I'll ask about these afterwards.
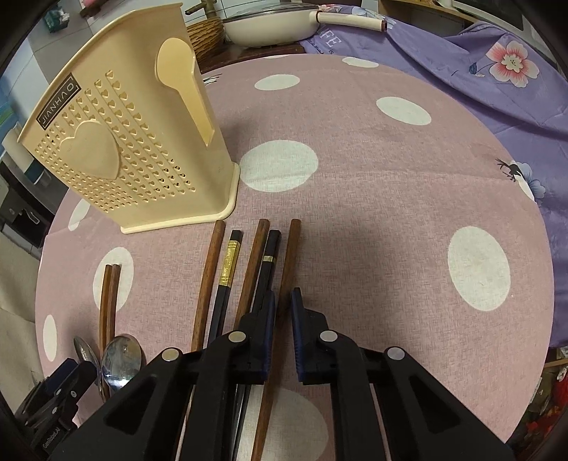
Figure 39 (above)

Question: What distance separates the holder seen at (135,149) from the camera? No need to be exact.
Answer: ~10 centimeters

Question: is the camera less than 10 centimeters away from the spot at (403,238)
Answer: no

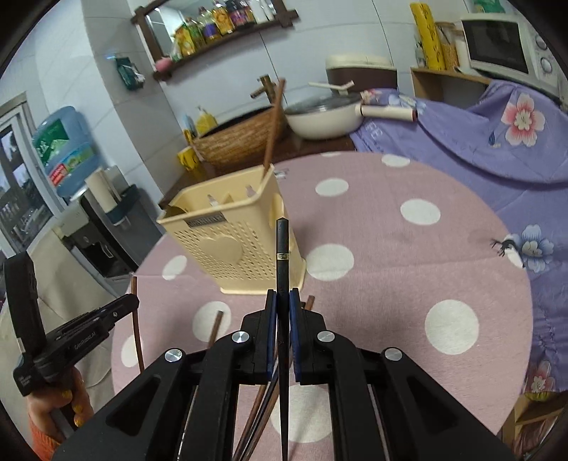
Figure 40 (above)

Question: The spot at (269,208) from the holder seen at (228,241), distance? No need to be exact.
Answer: ~6 centimeters

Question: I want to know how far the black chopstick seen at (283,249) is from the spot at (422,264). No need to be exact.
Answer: ~23 centimeters

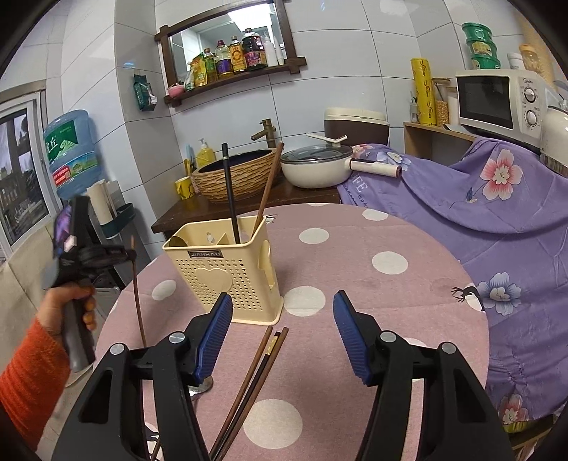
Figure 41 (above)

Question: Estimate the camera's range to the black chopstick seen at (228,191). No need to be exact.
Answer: ~28 centimeters

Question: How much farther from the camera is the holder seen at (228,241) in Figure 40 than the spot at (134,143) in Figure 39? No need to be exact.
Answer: 14 centimeters

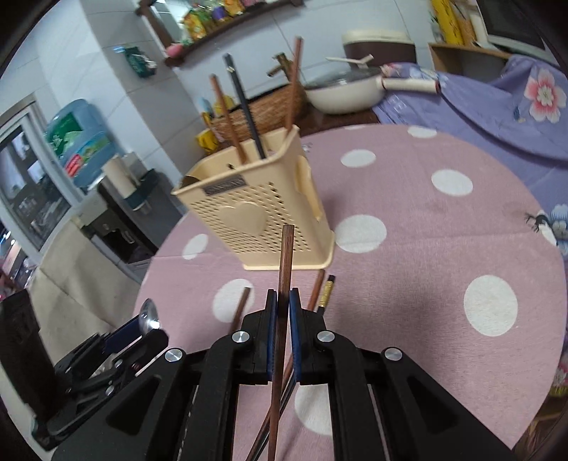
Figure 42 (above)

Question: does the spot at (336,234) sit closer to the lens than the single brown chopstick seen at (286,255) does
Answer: no

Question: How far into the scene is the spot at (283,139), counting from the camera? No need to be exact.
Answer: ~22 centimeters

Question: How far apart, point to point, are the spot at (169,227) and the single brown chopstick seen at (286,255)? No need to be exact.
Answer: ~98 centimeters

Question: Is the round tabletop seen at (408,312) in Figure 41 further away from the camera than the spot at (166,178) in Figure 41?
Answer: no

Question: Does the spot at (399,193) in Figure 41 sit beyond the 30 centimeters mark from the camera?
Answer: yes

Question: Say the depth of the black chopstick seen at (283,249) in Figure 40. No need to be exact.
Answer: ~12 centimeters

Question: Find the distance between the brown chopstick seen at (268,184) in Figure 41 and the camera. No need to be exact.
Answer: ~28 centimeters

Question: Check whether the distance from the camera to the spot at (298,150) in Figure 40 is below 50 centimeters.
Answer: no

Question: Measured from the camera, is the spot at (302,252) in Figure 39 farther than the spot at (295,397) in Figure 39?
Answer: yes

